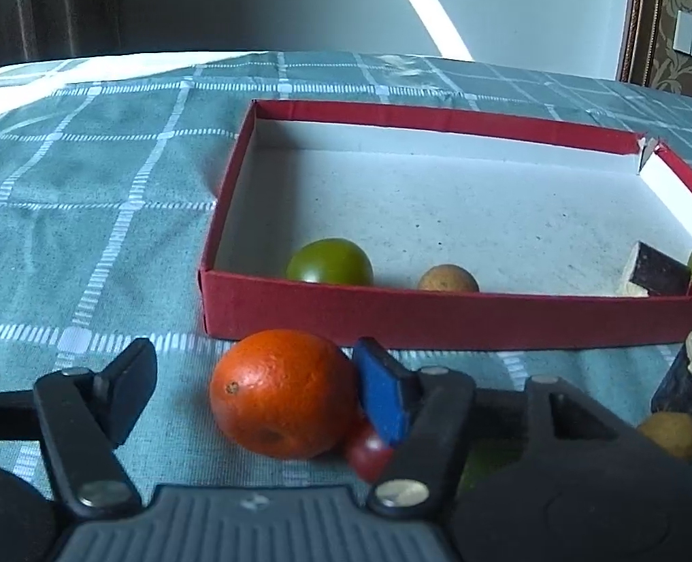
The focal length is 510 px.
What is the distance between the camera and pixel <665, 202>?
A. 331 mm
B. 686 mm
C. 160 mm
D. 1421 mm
A. 331 mm
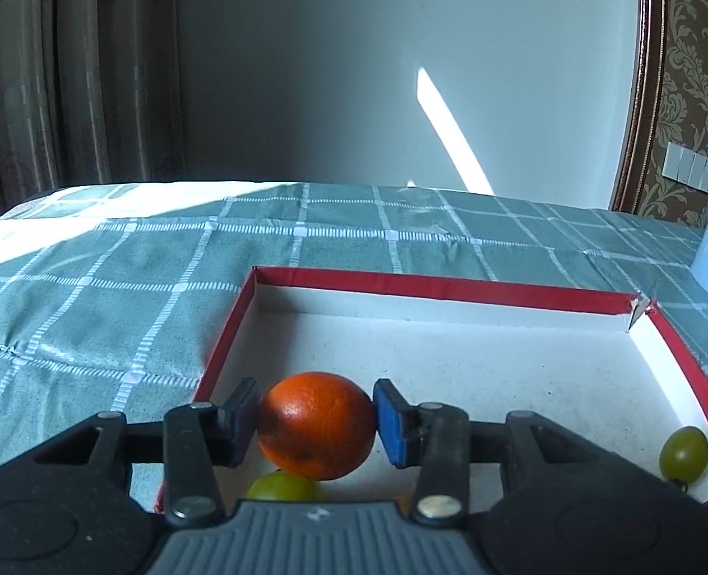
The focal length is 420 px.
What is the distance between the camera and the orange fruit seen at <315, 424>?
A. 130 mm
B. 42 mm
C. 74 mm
A. 130 mm
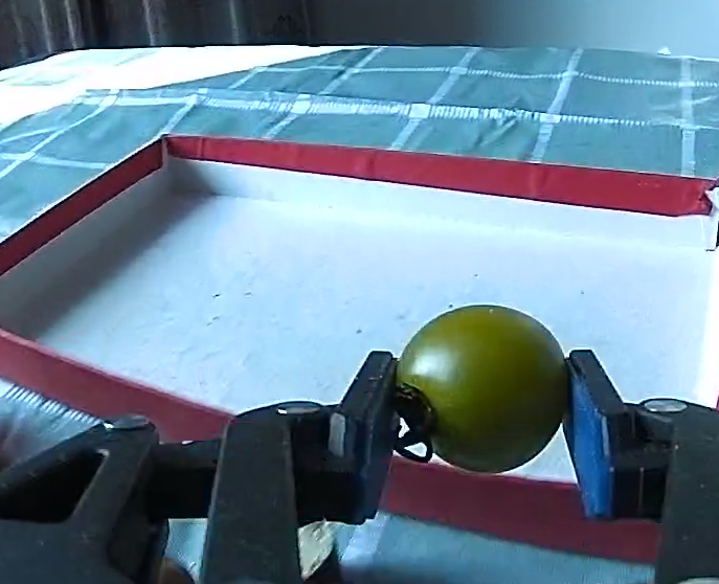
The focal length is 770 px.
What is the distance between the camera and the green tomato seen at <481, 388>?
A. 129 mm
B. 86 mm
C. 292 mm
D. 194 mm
A. 129 mm
